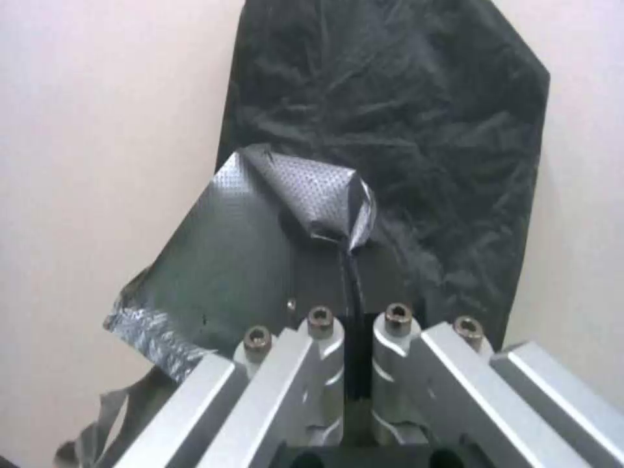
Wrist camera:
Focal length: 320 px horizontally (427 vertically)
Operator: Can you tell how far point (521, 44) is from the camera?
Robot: Roughly 10.6 inches.
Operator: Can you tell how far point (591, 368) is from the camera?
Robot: Roughly 11.5 inches.
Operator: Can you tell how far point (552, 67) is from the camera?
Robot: Roughly 10.7 inches.
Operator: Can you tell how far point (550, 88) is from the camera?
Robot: Roughly 10.7 inches.
